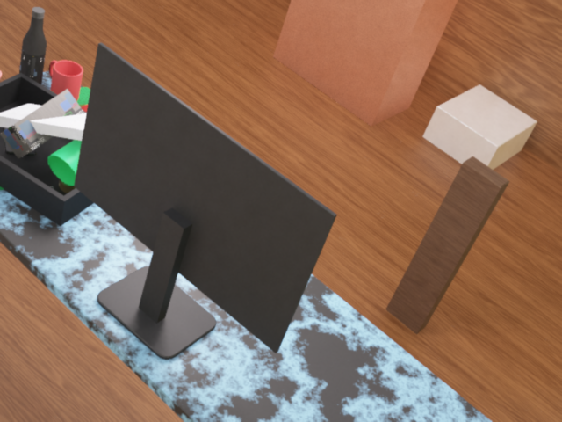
Input: The monitor at column 193, row 214 — depth?
Output: The depth of the monitor at column 193, row 214 is 162 cm.
Input: For the box at column 25, row 131 and the surface at column 252, row 307, how much farther from the camera is the first?
Output: From the viewpoint, the box at column 25, row 131 is farther than the surface at column 252, row 307 by approximately 33 cm.
Input: As seen in the photo, which lies farther from the camera: the bottle at column 34, row 47 or the surface at column 146, row 268?
Output: Ranking the bottle at column 34, row 47 and the surface at column 146, row 268 by depth, the farther comes out as the bottle at column 34, row 47.
Input: The mug at column 66, row 77 or the surface at column 91, row 329: which one is farther away from the camera?
Output: Between the mug at column 66, row 77 and the surface at column 91, row 329, the object deeper in the scene is the mug at column 66, row 77.
Input: Say the depth of the surface at column 543, row 294.
Output: The distance between the lens and the surface at column 543, row 294 is 375 cm.
Input: distance camera the surface at column 164, row 357
Output: The surface at column 164, row 357 appears at a camera distance of 172 cm.
Input: Identify the one closer to the camera: the surface at column 74, row 72 or the surface at column 46, row 215.
Output: Between the surface at column 46, row 215 and the surface at column 74, row 72, the nearer to the camera turns out to be the surface at column 46, row 215.
